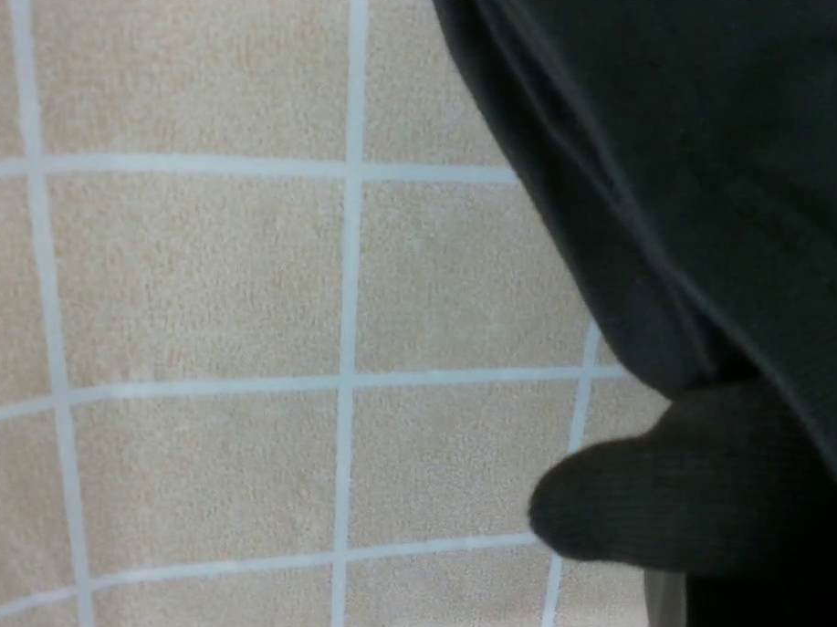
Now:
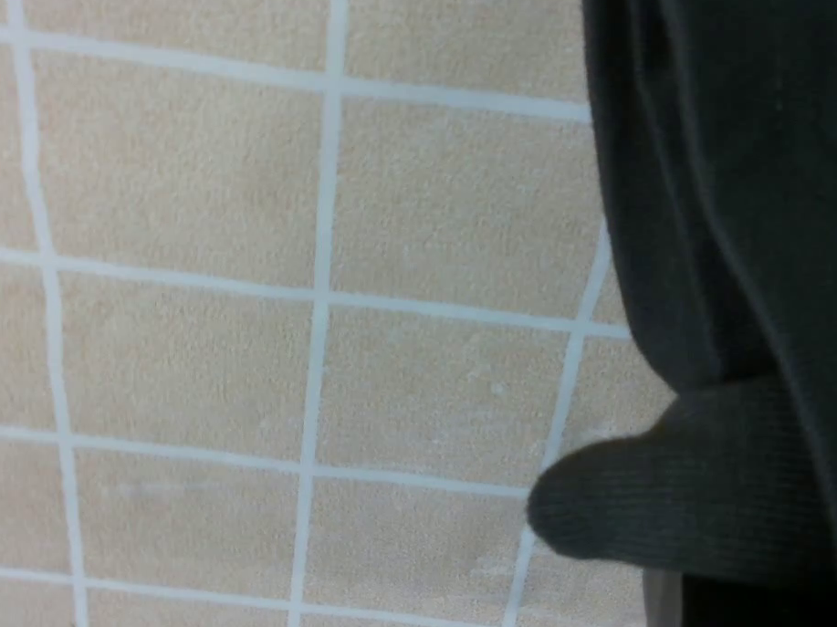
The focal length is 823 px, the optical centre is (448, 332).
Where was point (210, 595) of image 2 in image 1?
out of view
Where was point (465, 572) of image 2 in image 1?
out of view
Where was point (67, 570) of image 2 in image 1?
out of view
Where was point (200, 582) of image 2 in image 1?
out of view
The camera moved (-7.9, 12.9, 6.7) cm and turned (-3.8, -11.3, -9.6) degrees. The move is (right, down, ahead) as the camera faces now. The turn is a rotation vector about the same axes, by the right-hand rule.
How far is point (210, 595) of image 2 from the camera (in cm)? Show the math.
In image 1: out of view, so can't triangulate
Depth ≈ 18.9 cm
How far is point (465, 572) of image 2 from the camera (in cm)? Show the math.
In image 1: out of view, so can't triangulate
Depth ≈ 18.7 cm
